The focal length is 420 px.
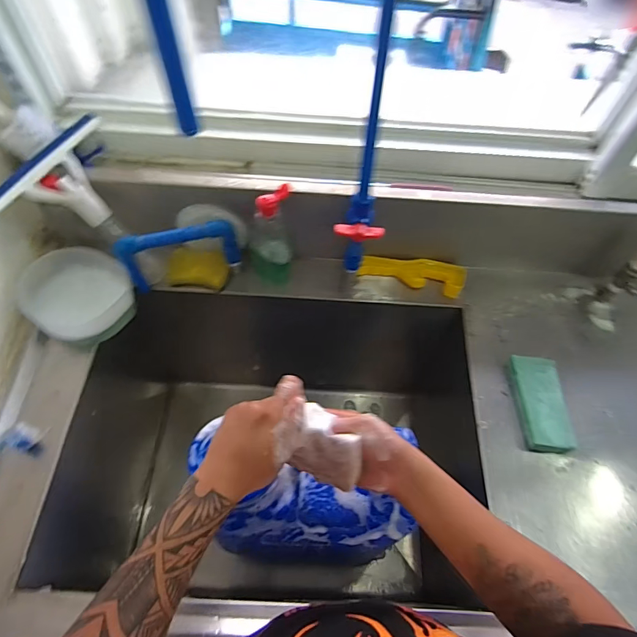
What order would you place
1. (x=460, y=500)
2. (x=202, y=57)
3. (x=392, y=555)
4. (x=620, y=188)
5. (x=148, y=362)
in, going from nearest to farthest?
(x=460, y=500) < (x=620, y=188) < (x=392, y=555) < (x=202, y=57) < (x=148, y=362)

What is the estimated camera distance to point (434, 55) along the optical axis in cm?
216.6

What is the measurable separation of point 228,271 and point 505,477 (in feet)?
1.772

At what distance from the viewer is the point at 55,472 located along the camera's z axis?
0.562 metres

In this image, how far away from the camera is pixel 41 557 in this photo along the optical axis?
0.523 m

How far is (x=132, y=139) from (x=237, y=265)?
0.243m

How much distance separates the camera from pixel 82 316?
25.26 inches

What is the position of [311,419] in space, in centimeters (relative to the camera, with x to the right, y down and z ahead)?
(-0.7, 10.4, 41.9)

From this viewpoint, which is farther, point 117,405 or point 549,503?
point 117,405

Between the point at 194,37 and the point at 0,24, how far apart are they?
443 mm

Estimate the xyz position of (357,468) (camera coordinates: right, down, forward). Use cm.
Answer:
(4.0, 15.4, 41.5)

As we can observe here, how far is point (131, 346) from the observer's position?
3.356ft

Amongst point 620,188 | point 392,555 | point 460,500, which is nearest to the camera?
point 460,500

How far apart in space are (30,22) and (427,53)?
1990 millimetres

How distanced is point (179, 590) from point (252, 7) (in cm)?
248.5

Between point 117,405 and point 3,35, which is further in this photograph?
point 117,405

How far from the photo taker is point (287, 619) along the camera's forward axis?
409 mm

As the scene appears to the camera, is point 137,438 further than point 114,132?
Yes

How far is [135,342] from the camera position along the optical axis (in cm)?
102.7

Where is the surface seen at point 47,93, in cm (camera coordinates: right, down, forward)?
(-40.3, -32.9, 67.3)

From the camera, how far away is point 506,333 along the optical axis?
699 millimetres

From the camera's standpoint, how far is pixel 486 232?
1.125m

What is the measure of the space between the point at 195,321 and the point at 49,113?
0.525m
